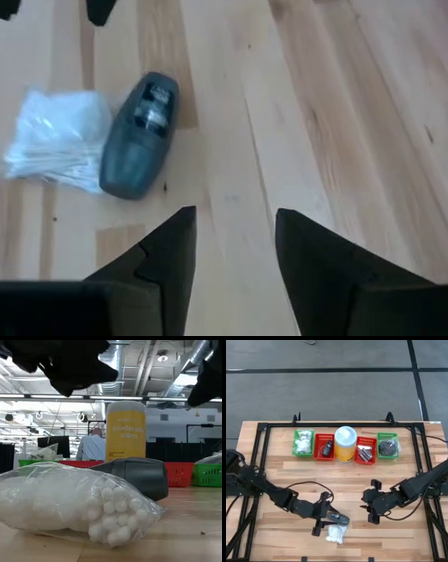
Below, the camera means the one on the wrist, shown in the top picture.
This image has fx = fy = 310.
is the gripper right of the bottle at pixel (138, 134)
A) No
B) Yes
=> B)
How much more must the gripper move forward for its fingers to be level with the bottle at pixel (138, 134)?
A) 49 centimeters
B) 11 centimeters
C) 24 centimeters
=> B)
